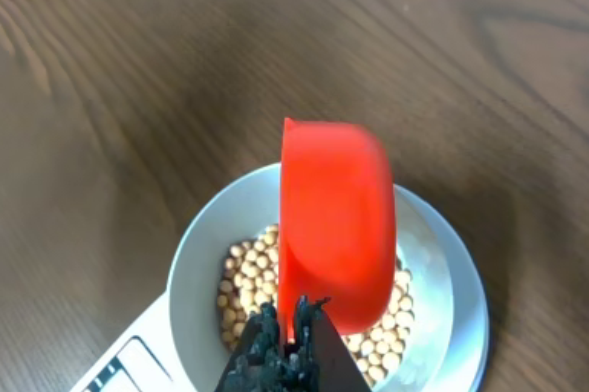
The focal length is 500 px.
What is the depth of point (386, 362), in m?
0.226
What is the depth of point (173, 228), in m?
0.324
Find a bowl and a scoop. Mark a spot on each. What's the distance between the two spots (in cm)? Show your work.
Bowl: at (239, 212), depth ≈ 24.3 cm
Scoop: at (337, 184), depth ≈ 12.9 cm
Offset in the image plane ≈ 3.6 cm
Depth offset = 24.3 - 12.9 = 11.4 cm
Distance = √(offset in the image plane² + depth offset²) = √(3.6² + 11.4²) = 12.0 cm
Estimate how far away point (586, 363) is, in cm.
24.8
